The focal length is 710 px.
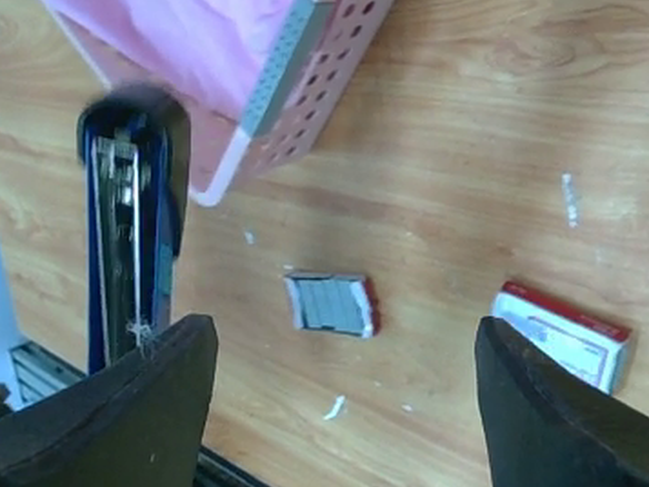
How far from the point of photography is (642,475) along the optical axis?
0.213ft

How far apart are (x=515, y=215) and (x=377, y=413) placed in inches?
7.39

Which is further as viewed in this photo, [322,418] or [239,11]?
[322,418]

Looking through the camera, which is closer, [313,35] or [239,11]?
[313,35]

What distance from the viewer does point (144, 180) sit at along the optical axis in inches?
8.33

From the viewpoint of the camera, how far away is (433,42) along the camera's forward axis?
1.174ft

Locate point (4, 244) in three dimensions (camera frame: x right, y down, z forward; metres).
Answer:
(-0.377, 0.001, 0.861)

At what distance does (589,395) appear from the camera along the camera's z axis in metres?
0.10

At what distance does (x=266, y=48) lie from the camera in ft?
1.25

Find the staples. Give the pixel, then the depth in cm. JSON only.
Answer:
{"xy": [329, 302], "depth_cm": 46.3}

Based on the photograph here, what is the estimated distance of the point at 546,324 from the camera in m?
0.34

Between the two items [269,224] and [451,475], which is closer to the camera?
[451,475]

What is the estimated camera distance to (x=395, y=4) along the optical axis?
367 mm

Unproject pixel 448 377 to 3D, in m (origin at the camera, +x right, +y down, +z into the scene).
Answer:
(0.074, 0.080, 0.420)

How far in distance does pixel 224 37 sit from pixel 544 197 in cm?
19.6

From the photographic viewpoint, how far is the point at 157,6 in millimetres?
420

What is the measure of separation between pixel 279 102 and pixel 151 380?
0.25 metres

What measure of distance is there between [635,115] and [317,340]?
0.903ft
